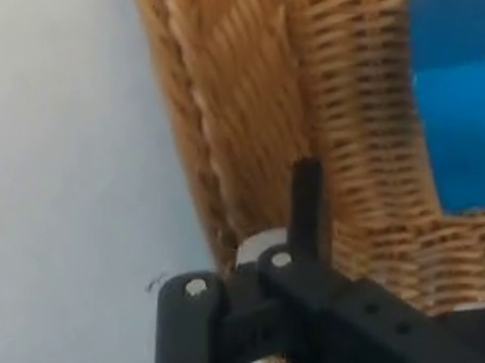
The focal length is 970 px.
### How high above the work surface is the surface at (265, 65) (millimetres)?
30mm

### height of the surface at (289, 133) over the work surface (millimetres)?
25mm

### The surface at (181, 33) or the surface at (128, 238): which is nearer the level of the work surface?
the surface at (128, 238)

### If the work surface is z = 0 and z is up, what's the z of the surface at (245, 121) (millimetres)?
48mm

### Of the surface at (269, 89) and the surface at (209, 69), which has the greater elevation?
the surface at (209, 69)

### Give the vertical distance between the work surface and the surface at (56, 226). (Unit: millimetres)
0mm

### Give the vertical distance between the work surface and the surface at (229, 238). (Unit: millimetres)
66mm

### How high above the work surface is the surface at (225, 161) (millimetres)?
65mm

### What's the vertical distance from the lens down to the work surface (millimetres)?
296mm

